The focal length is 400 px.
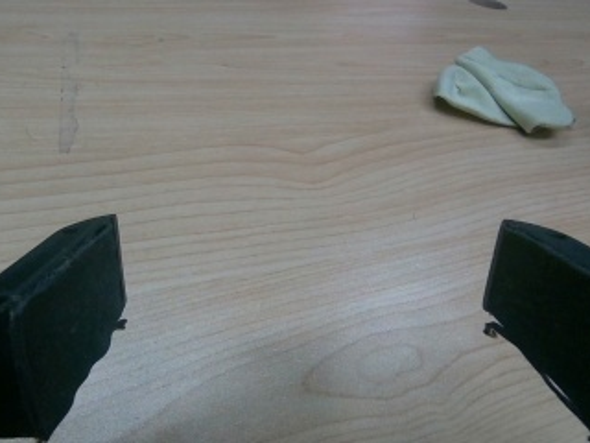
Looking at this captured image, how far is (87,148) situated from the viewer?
19.8cm

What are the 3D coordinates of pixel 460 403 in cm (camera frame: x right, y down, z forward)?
(5.3, 5.9, 13.3)

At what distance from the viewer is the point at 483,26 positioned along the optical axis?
0.45 metres

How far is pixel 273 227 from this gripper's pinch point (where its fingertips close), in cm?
6.4

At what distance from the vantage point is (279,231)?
175 mm

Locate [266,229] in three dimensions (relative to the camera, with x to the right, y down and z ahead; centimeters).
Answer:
(-1.3, 0.4, 17.5)

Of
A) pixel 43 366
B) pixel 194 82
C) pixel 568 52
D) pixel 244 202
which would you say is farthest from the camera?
pixel 568 52

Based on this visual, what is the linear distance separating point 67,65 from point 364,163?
206 mm

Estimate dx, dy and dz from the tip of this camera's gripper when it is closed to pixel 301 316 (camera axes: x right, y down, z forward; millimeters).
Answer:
(0, 28, 34)

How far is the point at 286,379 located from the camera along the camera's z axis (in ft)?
0.42

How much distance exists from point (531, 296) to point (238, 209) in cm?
12.6

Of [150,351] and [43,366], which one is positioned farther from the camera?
[150,351]

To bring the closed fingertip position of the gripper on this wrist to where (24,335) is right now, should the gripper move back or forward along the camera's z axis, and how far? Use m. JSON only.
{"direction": "back", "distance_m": 0.057}

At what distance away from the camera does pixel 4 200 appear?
0.542ft

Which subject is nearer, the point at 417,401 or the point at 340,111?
the point at 417,401

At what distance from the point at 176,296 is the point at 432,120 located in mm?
202

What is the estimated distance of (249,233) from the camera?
173 millimetres

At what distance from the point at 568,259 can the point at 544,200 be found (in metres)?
0.17

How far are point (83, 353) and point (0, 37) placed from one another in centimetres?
30.5

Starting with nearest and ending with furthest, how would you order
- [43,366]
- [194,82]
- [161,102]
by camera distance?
[43,366] → [161,102] → [194,82]

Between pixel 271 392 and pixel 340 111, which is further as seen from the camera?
pixel 340 111

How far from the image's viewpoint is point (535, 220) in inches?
8.17

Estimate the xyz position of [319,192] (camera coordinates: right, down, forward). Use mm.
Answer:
(12, -14, 197)

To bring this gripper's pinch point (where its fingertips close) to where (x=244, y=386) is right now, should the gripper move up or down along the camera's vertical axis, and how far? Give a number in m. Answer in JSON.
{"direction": "down", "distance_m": 0.046}

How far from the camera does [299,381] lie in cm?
13.0

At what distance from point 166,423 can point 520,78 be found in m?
0.32

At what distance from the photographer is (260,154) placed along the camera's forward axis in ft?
0.70
